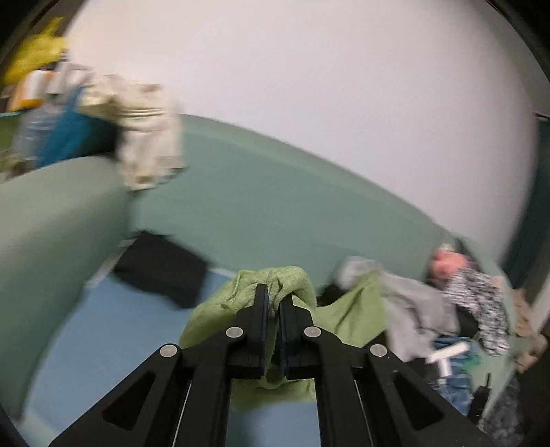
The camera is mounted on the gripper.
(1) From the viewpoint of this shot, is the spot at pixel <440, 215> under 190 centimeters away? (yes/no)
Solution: Yes.
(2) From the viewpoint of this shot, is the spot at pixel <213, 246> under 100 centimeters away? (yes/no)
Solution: Yes.
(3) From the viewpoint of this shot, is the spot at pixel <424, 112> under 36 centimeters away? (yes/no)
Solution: No.
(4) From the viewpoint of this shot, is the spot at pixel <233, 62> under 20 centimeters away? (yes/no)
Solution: No.
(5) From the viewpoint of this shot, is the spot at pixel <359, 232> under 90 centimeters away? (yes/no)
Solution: Yes.
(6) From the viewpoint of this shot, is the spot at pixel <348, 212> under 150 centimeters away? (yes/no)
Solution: Yes.
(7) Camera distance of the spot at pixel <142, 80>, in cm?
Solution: 43.3
